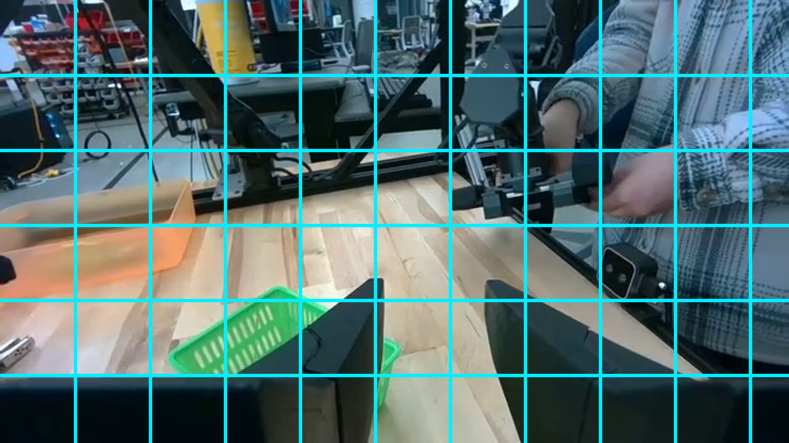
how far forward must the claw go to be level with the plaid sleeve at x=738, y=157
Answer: 225 mm
